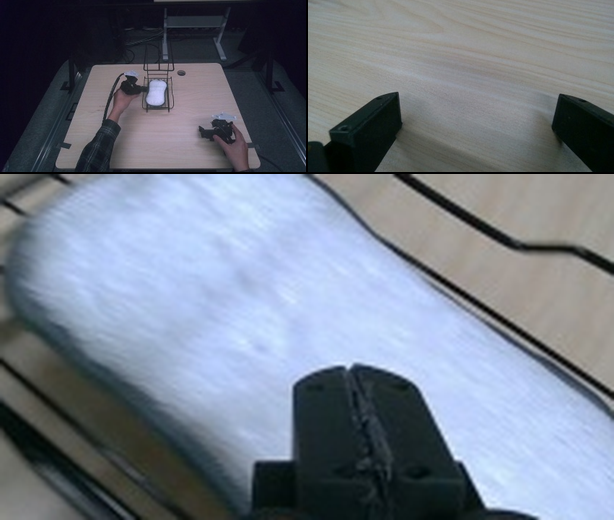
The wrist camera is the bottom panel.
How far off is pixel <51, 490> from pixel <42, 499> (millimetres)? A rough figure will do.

3

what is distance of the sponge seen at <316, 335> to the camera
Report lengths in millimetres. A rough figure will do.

156

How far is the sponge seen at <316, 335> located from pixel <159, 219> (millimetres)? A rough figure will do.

46

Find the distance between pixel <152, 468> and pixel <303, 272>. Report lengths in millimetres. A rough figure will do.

69

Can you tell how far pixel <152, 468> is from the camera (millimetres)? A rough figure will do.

185

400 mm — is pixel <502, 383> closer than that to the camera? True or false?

True

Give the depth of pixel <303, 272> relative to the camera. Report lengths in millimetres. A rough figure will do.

163

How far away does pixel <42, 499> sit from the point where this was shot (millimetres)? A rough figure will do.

173

